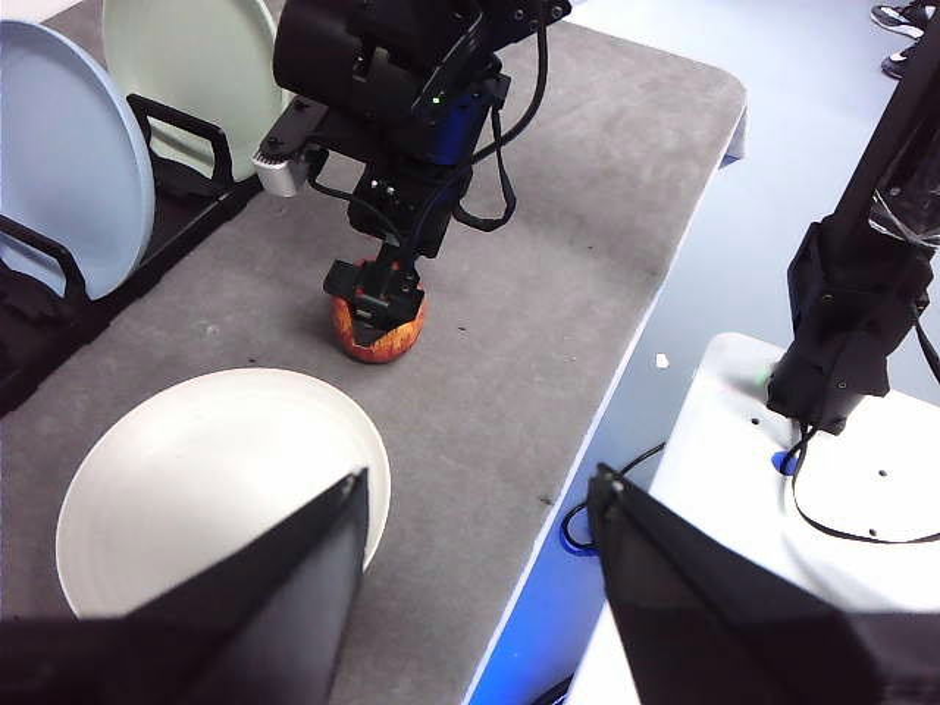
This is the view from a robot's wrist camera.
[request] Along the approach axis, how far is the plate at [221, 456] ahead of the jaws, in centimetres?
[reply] 29.1
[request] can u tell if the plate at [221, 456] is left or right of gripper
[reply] left
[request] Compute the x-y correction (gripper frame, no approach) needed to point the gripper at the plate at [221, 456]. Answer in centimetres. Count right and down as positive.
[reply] [-17.8, 15.5]
